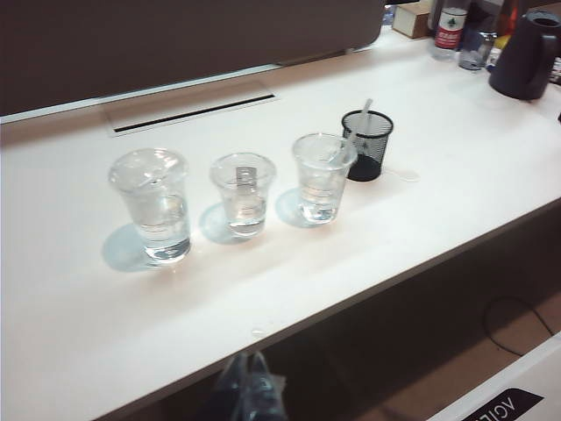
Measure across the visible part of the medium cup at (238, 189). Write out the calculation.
Physical size: about 12.1 cm
Opposite edges: (230, 228), (247, 152)
Size in pixels = sqrt((247 - 230)^2 + (228 - 152)^2) = 78 px
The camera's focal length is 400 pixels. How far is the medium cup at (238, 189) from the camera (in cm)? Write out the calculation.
Distance from the camera = focal length * physical size / size in pixels = 400 * 12.1 / 78 = 62.1 cm
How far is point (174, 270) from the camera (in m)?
0.574
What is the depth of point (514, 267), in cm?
146.6
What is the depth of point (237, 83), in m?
1.019
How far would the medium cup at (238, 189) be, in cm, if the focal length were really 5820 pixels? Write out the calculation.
Distance from the camera = focal length * physical size / size in pixels = 5820 * 12.1 / 78 = 902.8 cm
